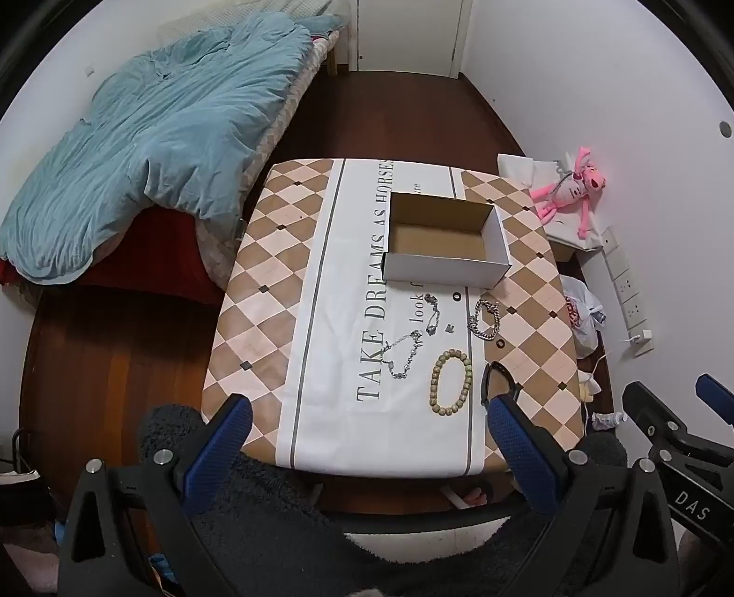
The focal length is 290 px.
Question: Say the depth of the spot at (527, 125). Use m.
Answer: 1.114 m.

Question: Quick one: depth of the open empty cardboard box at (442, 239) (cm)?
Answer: About 46.1 cm.

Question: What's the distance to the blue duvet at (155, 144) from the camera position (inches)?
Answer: About 14.4 in from the camera.

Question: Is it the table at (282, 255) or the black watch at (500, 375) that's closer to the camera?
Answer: The nearer one is the black watch.

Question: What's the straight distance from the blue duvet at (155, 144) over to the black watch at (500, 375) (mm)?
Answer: It comes to 695 mm.

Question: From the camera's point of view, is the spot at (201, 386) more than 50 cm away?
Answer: Yes

